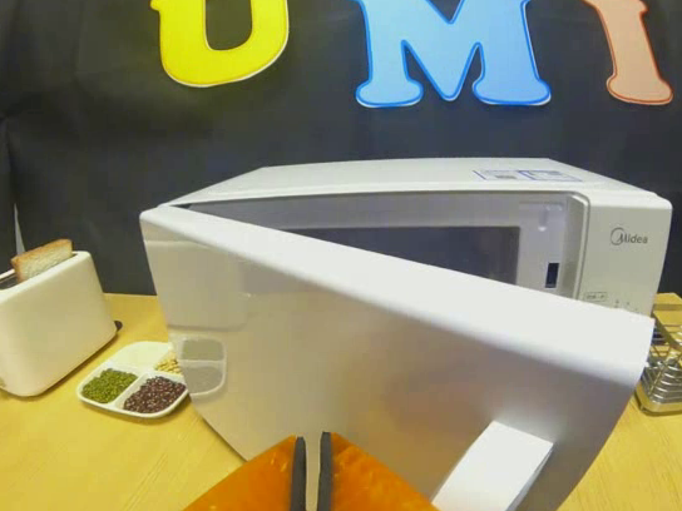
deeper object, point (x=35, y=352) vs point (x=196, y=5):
point (x=196, y=5)
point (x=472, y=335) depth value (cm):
11.0
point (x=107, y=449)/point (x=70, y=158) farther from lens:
point (x=70, y=158)
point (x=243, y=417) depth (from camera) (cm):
25.1
